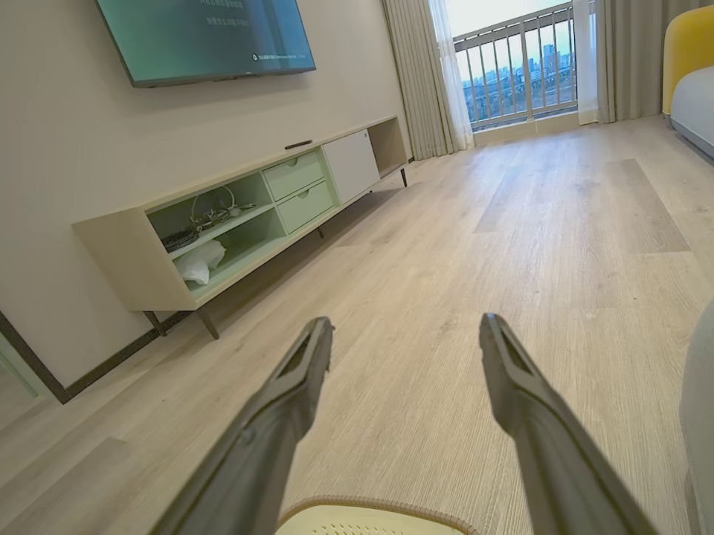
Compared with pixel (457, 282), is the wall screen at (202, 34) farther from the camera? Yes
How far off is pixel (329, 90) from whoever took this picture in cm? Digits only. 248
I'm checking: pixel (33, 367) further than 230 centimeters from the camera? No
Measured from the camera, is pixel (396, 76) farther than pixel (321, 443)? Yes
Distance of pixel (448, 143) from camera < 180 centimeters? No
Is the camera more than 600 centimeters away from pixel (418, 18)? No
